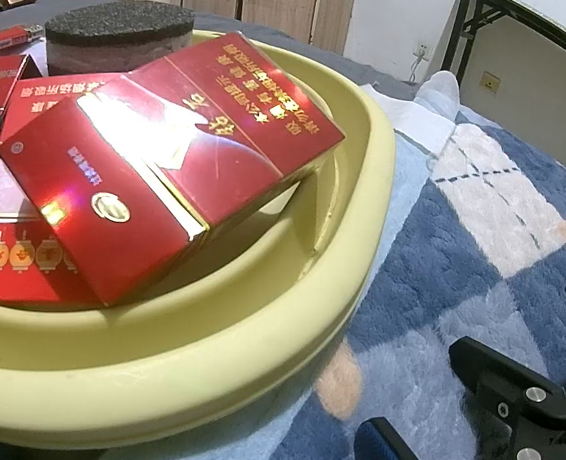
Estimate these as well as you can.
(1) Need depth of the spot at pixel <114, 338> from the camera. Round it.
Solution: about 8 centimeters
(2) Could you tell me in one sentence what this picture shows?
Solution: A yellow plastic basin holding red boxes and a round dark grey object sits on a blue and white patterned fabric, with black gripper fingertips at the lower right and a wall with sockets behind.
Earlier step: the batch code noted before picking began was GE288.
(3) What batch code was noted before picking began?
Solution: GE288
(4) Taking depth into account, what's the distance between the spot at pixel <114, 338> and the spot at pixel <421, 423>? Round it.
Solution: about 10 centimeters
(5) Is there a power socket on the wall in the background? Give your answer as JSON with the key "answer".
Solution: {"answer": "yes"}
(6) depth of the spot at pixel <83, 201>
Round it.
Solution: about 8 centimeters
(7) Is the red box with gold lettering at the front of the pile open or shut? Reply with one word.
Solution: Shut
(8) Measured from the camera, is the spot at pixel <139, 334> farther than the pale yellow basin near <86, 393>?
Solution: yep
